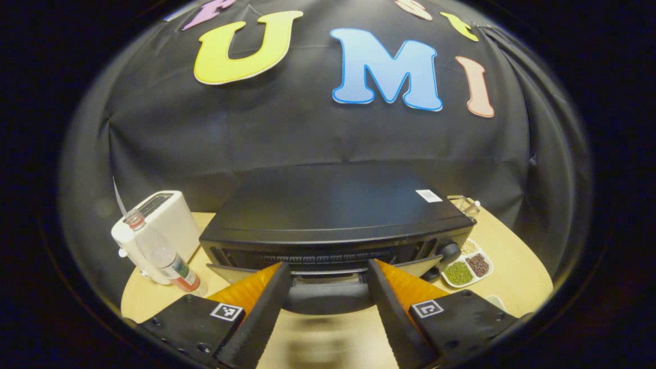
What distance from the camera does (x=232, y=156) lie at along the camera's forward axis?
448mm

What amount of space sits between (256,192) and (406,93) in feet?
1.595

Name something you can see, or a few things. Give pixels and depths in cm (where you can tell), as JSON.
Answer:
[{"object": "black electric oven", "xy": [334, 206], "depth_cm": 22.4}, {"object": "white toaster", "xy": [161, 223]}, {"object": "clear bottle", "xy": [161, 255]}, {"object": "dark door handle", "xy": [326, 296], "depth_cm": 12.5}]

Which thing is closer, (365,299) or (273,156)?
(365,299)

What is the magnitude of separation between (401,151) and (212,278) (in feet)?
2.027

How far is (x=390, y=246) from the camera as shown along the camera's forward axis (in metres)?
0.172

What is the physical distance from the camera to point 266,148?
45.3 cm

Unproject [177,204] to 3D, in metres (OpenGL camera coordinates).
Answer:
(-0.351, -0.053, -0.306)

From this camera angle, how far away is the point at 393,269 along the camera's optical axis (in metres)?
0.121

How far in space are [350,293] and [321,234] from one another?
0.071 metres

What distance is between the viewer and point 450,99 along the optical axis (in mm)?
426

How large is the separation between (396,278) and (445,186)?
60.2 cm

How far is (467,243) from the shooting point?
1.105ft

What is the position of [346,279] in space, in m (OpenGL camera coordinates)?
(0.018, -0.099, -0.142)

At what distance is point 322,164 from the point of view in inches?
19.32

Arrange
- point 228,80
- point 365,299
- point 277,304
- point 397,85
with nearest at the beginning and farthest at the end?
point 277,304 < point 365,299 < point 228,80 < point 397,85

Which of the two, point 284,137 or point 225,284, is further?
point 284,137

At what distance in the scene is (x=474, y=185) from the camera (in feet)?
1.889
